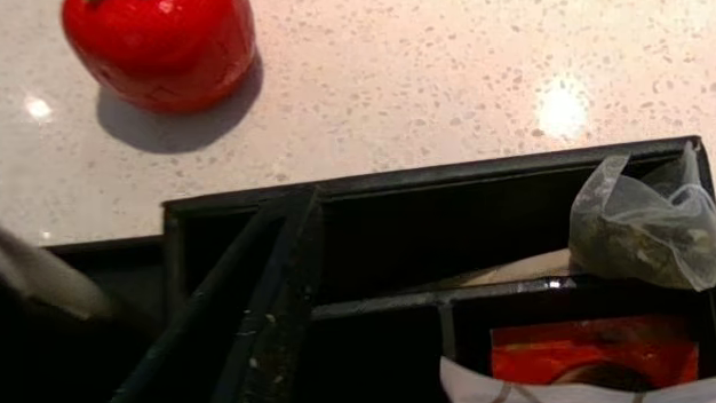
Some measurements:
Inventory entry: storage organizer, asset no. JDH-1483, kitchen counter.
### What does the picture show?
A black box with compartments holding a few small items sits on a pale speckled counter, with a shiny red object behind it.

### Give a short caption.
Divided box on a speckled countertop

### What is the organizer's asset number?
JDH-1483

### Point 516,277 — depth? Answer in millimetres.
212 mm or so.

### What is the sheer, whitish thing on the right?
It is a small see-through pouch with something dark inside.

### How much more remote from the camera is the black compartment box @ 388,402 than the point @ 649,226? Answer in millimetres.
Roughly 69 mm farther from the camera.

